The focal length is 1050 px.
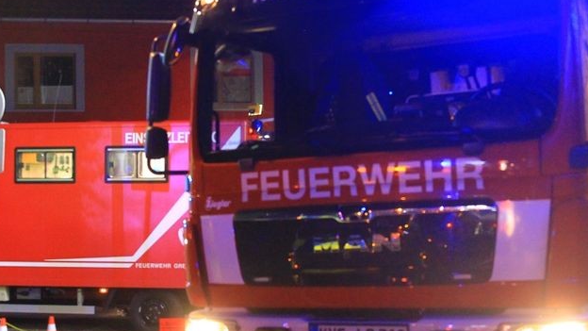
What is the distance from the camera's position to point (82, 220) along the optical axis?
14.7 metres

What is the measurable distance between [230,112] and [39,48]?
20382 millimetres

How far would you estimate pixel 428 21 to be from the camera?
229 inches

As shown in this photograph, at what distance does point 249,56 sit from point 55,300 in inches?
376

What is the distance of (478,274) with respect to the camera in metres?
5.27

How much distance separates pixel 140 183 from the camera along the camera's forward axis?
14.6 meters

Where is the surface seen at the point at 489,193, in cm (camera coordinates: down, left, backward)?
(14, -98, -526)

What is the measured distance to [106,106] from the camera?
25.7 meters

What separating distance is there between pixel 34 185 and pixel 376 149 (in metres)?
10.1

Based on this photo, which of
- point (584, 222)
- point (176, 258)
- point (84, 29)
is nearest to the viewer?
point (584, 222)

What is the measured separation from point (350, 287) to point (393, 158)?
0.72 m

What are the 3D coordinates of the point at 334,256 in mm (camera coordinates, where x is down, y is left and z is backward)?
(493, -221, -5670)

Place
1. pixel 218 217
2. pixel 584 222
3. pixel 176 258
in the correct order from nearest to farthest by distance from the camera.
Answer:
pixel 584 222 → pixel 218 217 → pixel 176 258

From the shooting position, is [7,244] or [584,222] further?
[7,244]

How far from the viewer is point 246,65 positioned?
647 centimetres

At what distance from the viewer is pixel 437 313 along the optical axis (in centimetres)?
538

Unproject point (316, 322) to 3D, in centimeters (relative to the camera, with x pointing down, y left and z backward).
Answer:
(84, -12, -562)

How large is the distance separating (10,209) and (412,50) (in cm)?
1017

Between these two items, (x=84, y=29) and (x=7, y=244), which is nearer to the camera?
(x=7, y=244)

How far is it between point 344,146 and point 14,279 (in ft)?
33.8

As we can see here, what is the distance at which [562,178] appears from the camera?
16.9ft

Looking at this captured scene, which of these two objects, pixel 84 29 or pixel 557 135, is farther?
pixel 84 29

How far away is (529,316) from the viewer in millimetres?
5120
